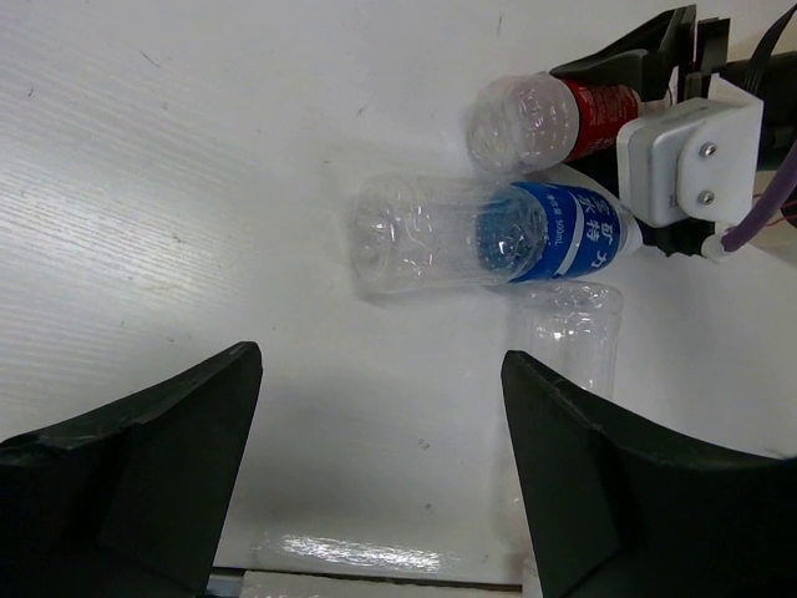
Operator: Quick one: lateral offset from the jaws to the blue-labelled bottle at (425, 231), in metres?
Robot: 0.022 metres right
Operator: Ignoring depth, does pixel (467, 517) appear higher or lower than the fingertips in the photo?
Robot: lower
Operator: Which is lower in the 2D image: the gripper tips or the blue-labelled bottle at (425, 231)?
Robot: the gripper tips
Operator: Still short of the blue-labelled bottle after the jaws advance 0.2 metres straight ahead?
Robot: no
